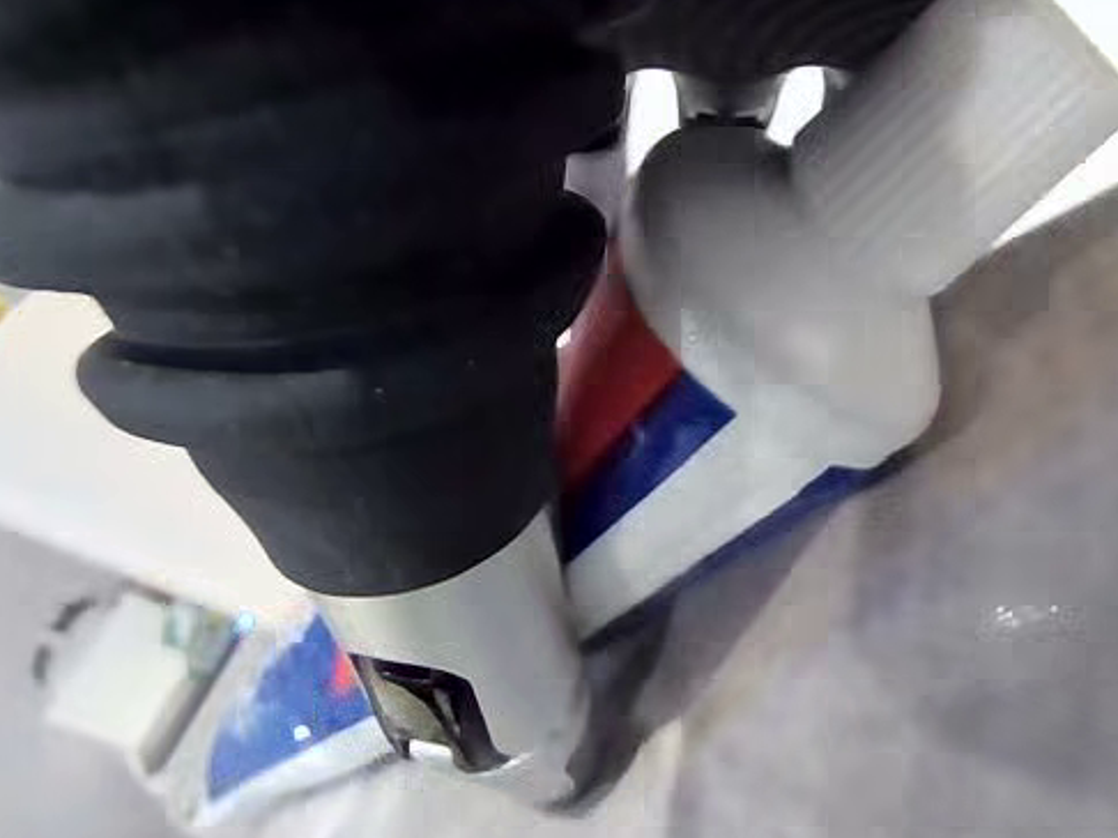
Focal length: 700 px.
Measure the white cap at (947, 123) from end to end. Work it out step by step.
Actual size ≈ 2.4 cm
Edges: (881, 56), (1028, 205)
Apparent size = sqrt((1028 - 881)^2 + (205 - 56)^2) = 209 px
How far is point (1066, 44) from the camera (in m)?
0.07
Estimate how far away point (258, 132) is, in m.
0.05
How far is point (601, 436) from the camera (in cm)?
9.9
